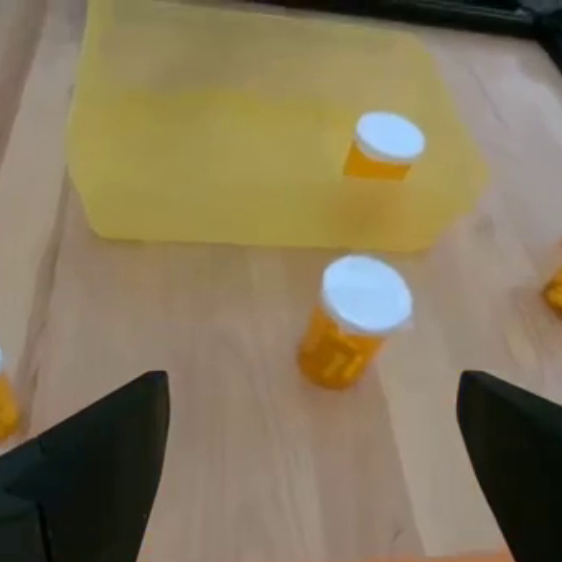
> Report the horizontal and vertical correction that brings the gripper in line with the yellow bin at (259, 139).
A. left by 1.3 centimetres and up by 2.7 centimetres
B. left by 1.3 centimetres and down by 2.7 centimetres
A
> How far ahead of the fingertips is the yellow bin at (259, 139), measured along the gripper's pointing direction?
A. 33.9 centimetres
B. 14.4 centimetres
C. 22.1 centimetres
A
